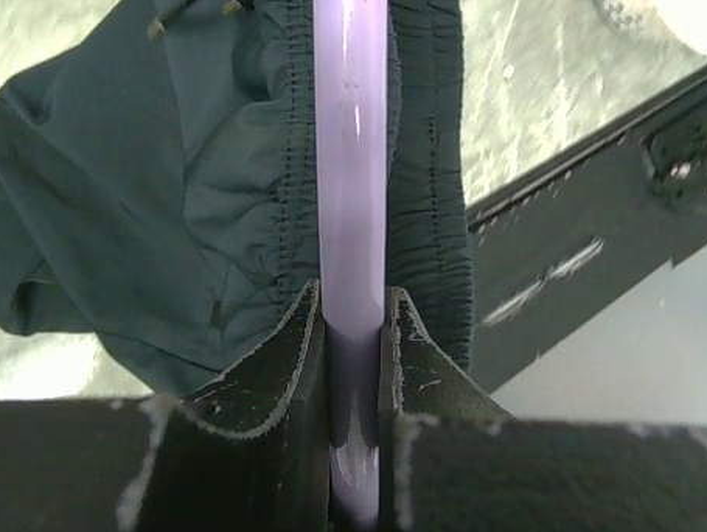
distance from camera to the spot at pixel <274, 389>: 8.6 centimeters
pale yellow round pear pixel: Not in this picture
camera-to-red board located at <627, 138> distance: No red board in this image
